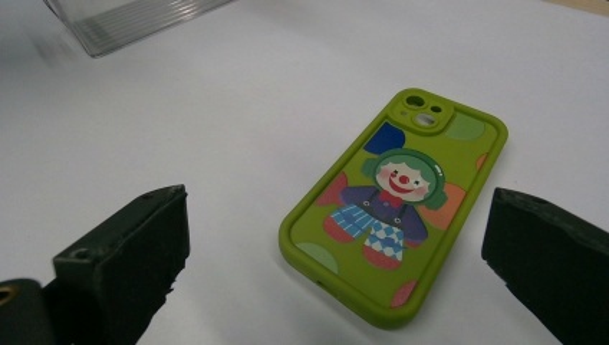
### What's the front-to-back distance from the spot at (460, 256) to the spot at (537, 75), relative to the camera?
Looks like 86 mm.

### What's the front-to-back distance from the spot at (194, 279) to the spot at (300, 55), relative to the camera?
Looks like 122 mm.

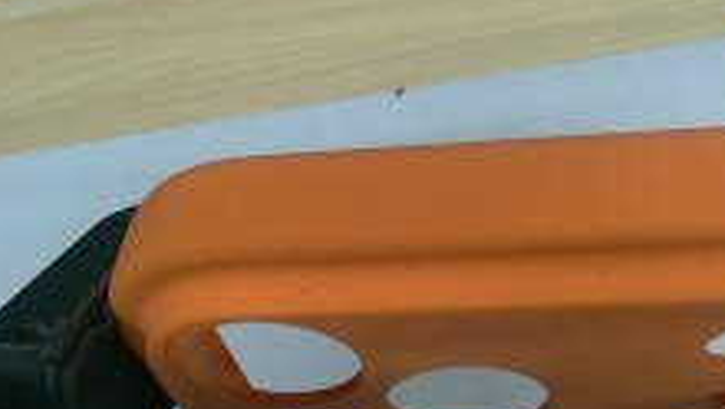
### What's the front-to-back distance from the spot at (370, 295) to the spot at (644, 44), relative to the camera?
Looks like 199 mm.

